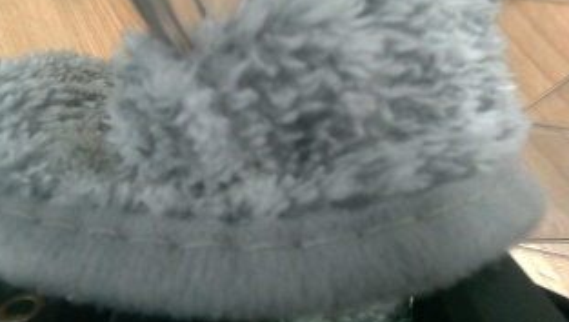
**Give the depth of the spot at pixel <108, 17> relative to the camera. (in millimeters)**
177 mm

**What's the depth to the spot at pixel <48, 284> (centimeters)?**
6.1 cm

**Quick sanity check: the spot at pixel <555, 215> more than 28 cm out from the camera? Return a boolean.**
False

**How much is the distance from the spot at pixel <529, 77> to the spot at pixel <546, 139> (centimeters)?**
2.5 cm

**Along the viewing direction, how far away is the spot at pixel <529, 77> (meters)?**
0.158 m

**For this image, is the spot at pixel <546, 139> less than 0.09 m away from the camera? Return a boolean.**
False

